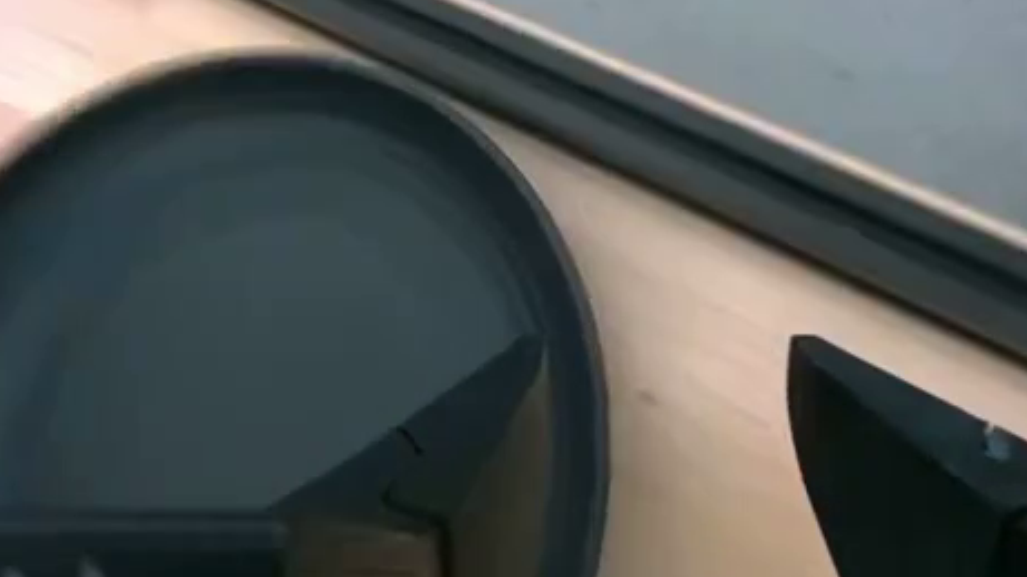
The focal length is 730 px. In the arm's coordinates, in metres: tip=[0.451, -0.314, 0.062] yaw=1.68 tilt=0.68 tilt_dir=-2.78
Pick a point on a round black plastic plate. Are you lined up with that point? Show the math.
Round black plastic plate: pixel (214, 326)
Where the gripper would land if it went straight down: (693, 400)
Error right in the image ≈ -0.128 m
Error up in the image ≈ 0.020 m
Image right, in the arm's axes = (cos(yaw), sin(yaw)) = (cos(1.68), sin(1.68)) = (-0.109, 0.994)
Image up, in the arm's axes = (-sin(yaw), cos(yaw)) = (-0.994, -0.109)
Move = error right * image right + error up * image up = -0.128 * (-0.109, 0.994) + 0.020 * (-0.994, -0.109) = (-0.006, -0.129) m
Target = tip + move = (0.451, -0.314) + (-0.006, -0.129) = (0.445, -0.443) m
Distance to move = sqrt((-0.006)^2 + (-0.129)^2) = 0.129 m
Lined up (within 0.02 m)? 0.129 >= 0.02, so no
